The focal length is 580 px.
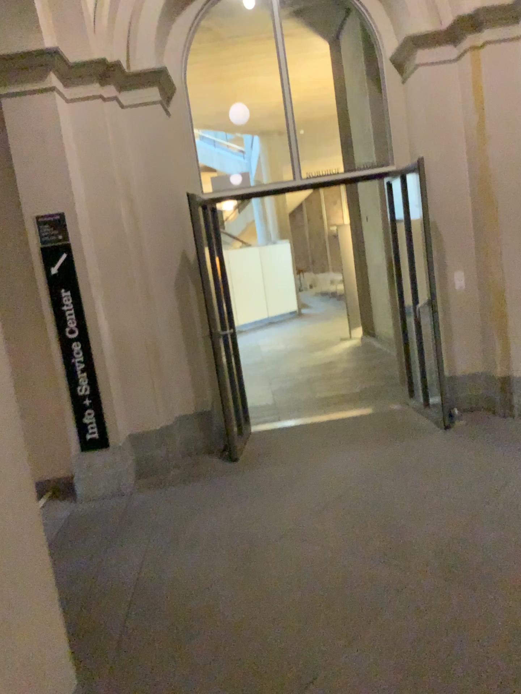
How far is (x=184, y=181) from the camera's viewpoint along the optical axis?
4938 millimetres

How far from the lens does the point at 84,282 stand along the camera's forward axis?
410 centimetres

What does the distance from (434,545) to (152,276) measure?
2.86 m

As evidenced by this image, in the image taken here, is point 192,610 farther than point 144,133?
No

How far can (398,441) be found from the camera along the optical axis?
4699mm

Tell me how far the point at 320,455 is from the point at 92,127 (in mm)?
3002

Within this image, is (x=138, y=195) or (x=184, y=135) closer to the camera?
(x=138, y=195)

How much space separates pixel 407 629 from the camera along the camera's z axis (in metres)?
2.39

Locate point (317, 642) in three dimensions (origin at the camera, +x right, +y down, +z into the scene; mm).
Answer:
(239, 1244, 2385)

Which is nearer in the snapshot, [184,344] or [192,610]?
[192,610]

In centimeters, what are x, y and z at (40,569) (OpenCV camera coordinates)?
(-64, 67, 170)

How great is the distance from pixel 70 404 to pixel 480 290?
3.34m

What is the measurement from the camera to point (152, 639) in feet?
8.34

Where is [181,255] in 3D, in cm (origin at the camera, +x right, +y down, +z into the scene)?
(-66, -72, 493)

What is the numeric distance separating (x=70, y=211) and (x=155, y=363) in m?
1.30

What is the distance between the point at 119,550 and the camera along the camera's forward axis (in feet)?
11.3

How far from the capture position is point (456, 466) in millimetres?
4051

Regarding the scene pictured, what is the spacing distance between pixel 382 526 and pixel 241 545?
0.81m

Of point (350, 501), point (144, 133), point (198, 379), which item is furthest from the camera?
point (198, 379)

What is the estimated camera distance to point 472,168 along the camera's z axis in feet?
15.3

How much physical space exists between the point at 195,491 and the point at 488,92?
12.4 ft

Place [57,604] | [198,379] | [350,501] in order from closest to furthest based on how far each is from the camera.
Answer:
1. [57,604]
2. [350,501]
3. [198,379]

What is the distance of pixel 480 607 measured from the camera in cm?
248
